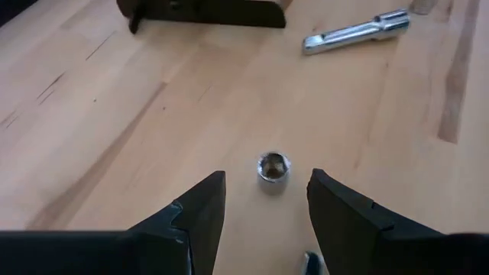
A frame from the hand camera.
### What is the lateral distance, with direction, from the gripper tips to the thin silver shaft at (387, 26) in centimetres?
8.4 cm right or so.

### Which way, up or down in the wrist camera picture, should the jaws move so they point straight at the thin silver shaft at (387, 26)?
The answer is up.

### Along the gripper's pointing direction, would the thin silver shaft at (387, 26) lie beyond a 10 cm advance? Return a boolean.
False

